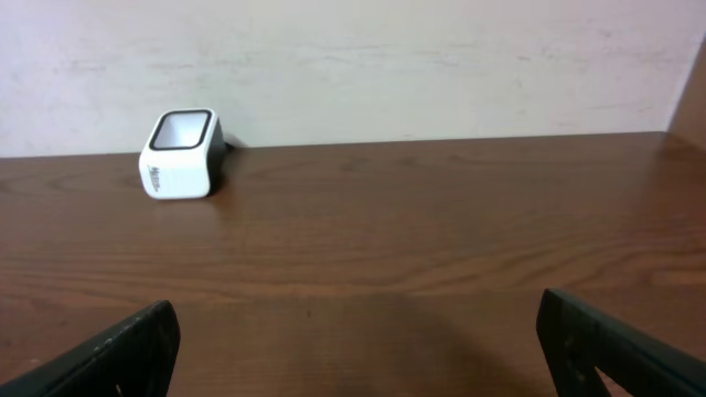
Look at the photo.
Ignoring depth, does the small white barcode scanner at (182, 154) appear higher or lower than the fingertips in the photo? higher
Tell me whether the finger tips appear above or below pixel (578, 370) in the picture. above
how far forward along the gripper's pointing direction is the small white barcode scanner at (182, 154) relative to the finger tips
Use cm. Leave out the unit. 35.3
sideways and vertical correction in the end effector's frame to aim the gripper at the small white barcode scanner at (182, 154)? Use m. 0.211 left, 0.066 down
